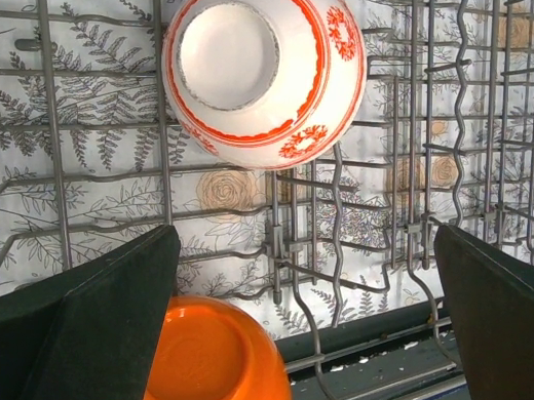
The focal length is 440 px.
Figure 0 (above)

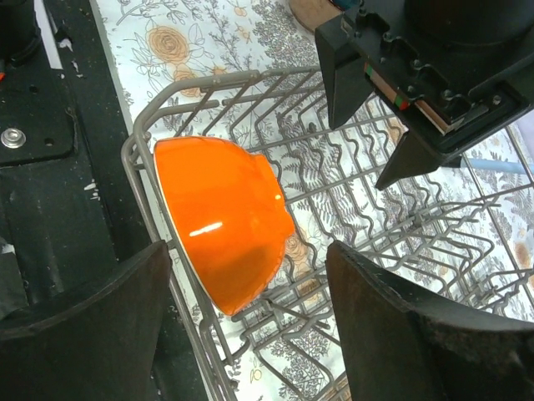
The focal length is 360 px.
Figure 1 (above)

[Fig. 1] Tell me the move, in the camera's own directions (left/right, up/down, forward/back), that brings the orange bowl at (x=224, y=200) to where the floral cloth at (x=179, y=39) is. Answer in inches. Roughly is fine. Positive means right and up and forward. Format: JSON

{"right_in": -2, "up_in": 6, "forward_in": 6}

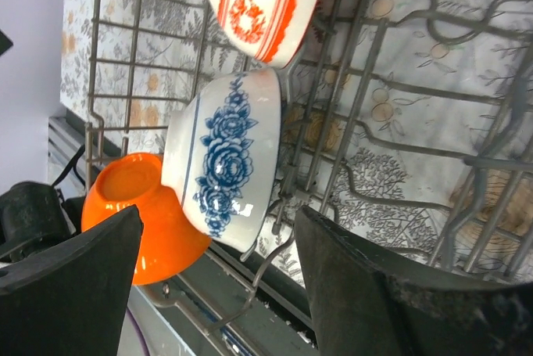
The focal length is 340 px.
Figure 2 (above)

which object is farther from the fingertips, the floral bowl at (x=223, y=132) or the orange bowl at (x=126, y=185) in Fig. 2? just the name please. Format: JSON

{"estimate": "orange bowl"}

